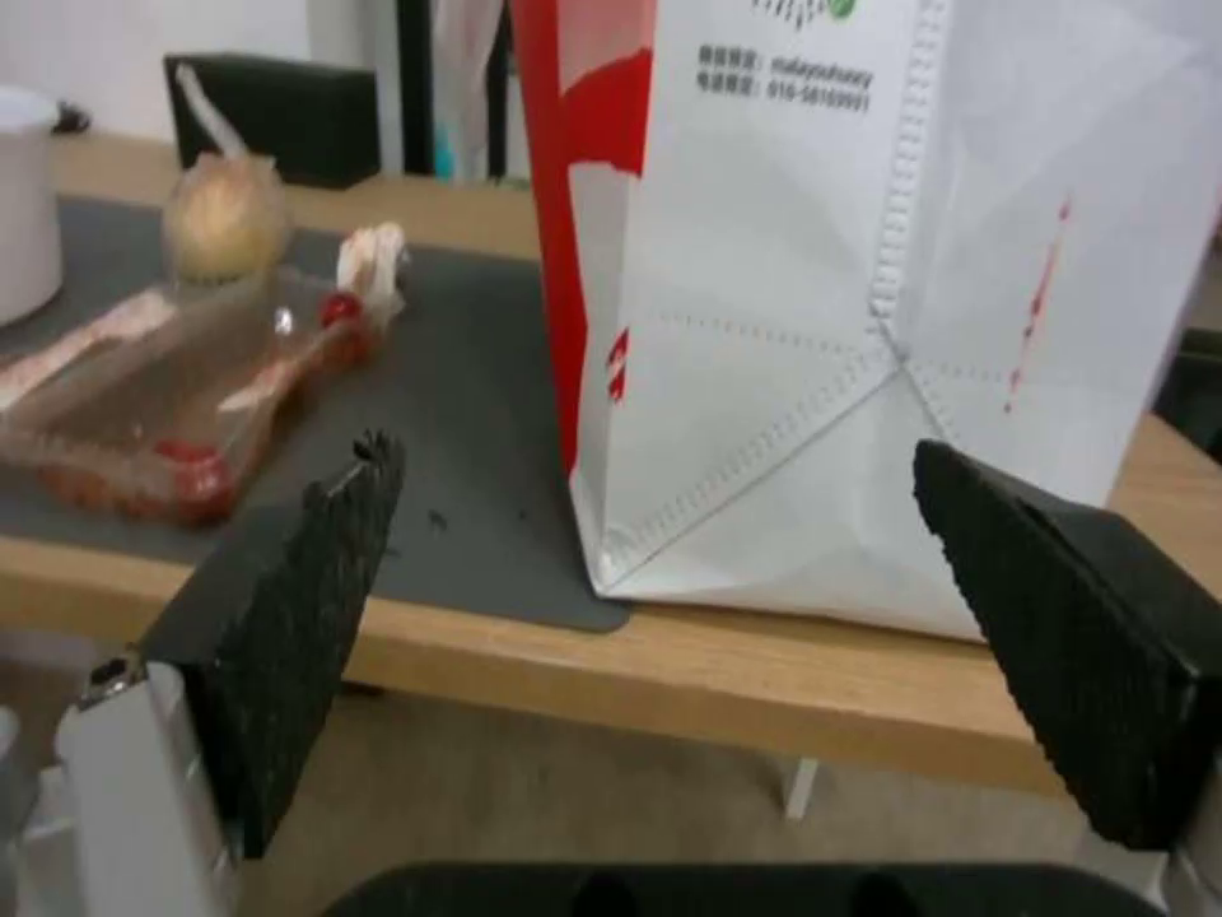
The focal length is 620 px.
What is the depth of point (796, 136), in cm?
21.0
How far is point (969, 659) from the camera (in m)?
0.280
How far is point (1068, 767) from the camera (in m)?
0.084
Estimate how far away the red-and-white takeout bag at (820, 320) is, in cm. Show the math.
Physical span ≈ 24.2 cm
Edge pixels: (549, 320), (1181, 320)
Span in pixels = 1181 − 549 = 632 px
Distance = focal length × physical span / span in pixels = 620 × 24.2 / 632 = 23.7 cm
